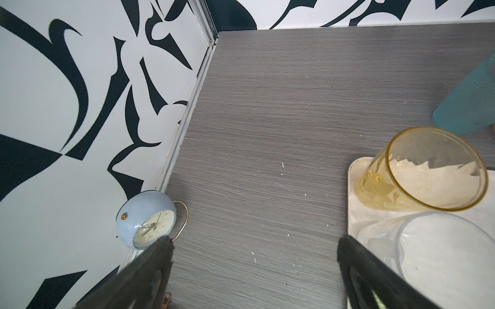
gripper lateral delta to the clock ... 162 mm to the left
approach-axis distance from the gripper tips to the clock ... 132 mm
